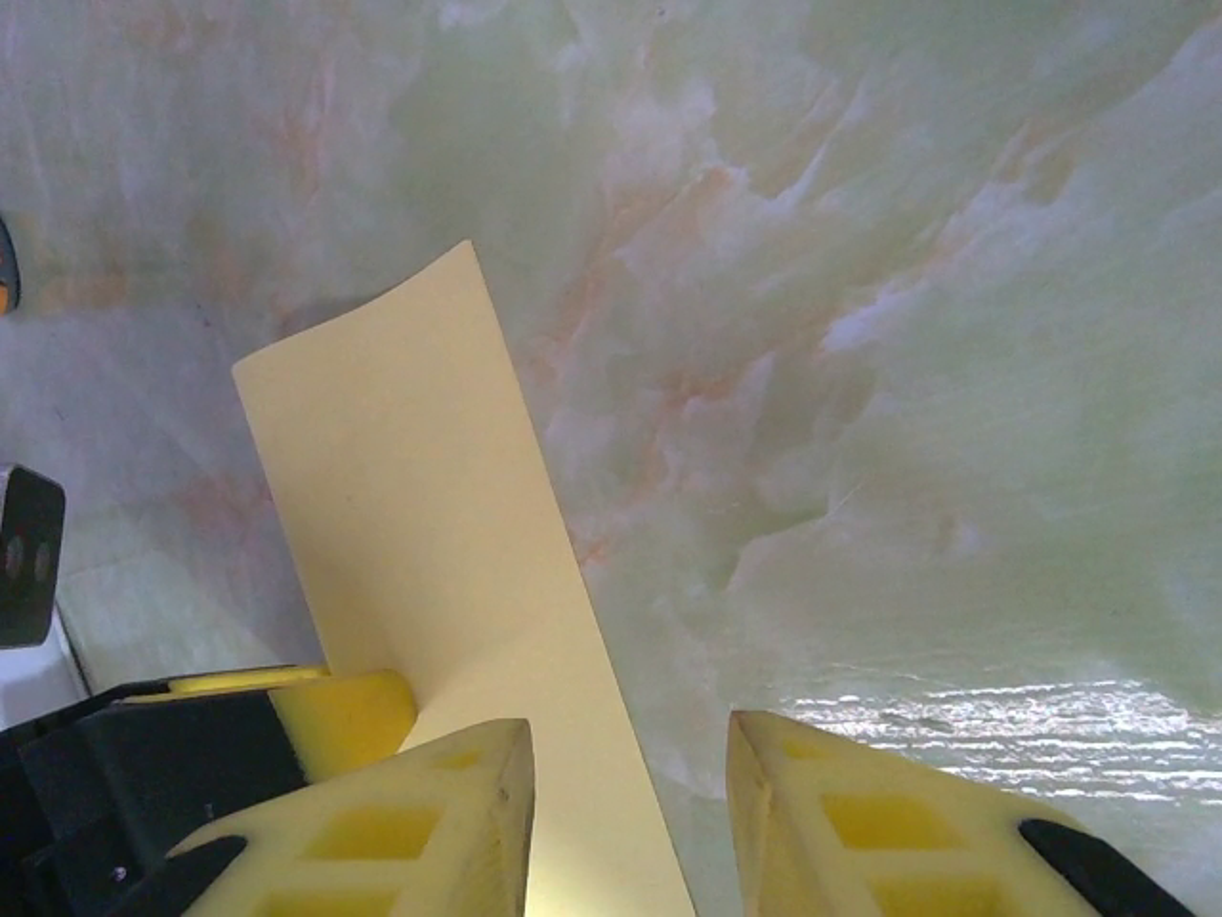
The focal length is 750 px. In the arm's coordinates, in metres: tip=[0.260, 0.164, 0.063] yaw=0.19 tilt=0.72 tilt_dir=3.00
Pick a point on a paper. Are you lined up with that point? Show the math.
Paper: pixel (388, 415)
Where the gripper would land if it went straight down: (816, 612)
Error right in the picture: about -0.121 m
Error up in the picture: about 0.025 m
Picture right, in the arm's axes = (cos(yaw), sin(yaw)) = (cos(0.19), sin(0.19)) = (0.982, 0.189)
Picture up, in the arm's axes = (-sin(yaw), cos(yaw)) = (-0.189, 0.982)
Move = error right * picture right + error up * picture up = -0.121 * (0.982, 0.189) + 0.025 * (-0.189, 0.982) = (-0.124, 0.002) m
Target = tip + move = (0.260, 0.164) + (-0.124, 0.002) = (0.136, 0.166) m
Length of the move = sqrt((-0.124)^2 + 0.002^2) = 0.124 m
Lined up (within 0.02 m)? 0.124 >= 0.02, so no
